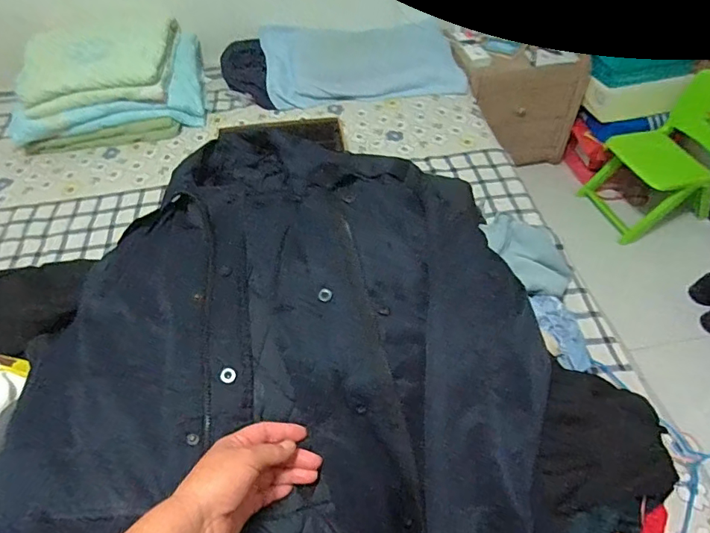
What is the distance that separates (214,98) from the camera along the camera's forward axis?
1.622 m

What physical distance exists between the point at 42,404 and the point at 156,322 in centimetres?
14.6

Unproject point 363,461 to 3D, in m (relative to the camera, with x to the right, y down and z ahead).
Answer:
(0.009, 0.201, 0.490)

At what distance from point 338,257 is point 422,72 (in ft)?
4.128

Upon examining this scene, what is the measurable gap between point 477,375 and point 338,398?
0.511 feet

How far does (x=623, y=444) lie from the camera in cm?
68.4

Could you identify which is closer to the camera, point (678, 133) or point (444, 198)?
point (444, 198)

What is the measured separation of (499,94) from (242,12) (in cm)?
99.9

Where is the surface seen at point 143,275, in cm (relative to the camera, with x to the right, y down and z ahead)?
(-27.2, 1.1, 61.1)

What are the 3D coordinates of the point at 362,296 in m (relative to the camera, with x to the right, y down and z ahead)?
(0.008, 0.035, 0.544)

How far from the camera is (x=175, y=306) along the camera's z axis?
0.558 meters

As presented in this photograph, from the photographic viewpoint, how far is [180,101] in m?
1.465

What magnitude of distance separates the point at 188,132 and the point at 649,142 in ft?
5.115

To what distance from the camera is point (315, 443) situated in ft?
1.609

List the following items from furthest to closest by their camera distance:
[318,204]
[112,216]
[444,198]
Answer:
[112,216] > [444,198] > [318,204]

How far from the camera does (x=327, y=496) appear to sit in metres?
0.482

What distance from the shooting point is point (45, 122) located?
1.397 meters

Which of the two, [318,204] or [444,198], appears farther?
[444,198]

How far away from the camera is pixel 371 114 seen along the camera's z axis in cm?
154.9

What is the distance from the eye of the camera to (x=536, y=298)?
91.7 centimetres

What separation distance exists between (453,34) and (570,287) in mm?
1138

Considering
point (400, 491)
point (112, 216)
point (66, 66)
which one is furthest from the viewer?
point (66, 66)
